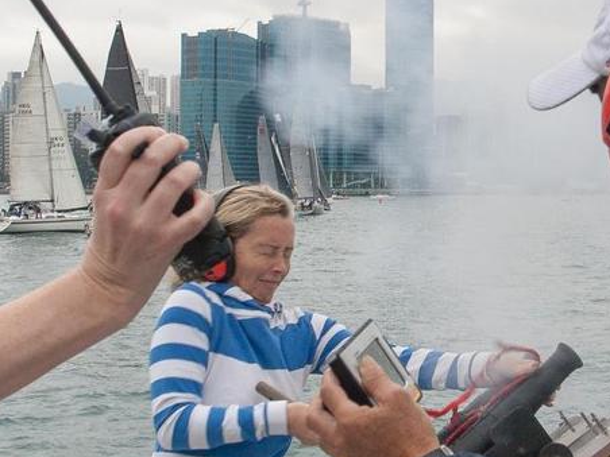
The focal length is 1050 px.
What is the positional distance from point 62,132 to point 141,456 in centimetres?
4669

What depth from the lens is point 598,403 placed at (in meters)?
13.8

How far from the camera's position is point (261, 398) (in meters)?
2.88

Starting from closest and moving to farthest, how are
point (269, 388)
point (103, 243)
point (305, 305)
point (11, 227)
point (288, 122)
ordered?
point (103, 243) < point (269, 388) < point (305, 305) < point (11, 227) < point (288, 122)

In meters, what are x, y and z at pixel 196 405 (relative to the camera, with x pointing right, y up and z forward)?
(-0.28, -0.46, 2.76)

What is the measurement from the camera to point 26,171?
56759 millimetres

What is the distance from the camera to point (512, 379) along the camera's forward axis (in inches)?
104

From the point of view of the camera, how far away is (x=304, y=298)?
27.0 meters

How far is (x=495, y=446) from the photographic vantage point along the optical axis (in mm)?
2137

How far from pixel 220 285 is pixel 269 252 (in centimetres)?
20

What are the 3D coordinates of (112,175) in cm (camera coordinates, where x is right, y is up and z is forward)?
(-30, 8, 163)

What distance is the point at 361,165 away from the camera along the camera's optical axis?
6966 cm

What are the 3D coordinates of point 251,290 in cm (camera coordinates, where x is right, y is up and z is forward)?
(-16, -18, 309)

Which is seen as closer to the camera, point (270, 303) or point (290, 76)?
point (270, 303)

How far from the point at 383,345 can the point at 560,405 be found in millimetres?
10975

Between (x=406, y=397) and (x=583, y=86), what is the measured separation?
1.95ft

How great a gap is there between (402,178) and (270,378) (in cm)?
3969

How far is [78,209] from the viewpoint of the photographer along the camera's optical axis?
187 ft

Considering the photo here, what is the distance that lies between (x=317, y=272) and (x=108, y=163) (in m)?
33.4

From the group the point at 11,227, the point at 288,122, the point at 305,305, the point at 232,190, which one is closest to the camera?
the point at 232,190

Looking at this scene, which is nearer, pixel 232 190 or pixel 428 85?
pixel 232 190

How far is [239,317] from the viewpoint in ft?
9.65

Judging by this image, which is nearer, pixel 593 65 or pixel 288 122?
pixel 593 65
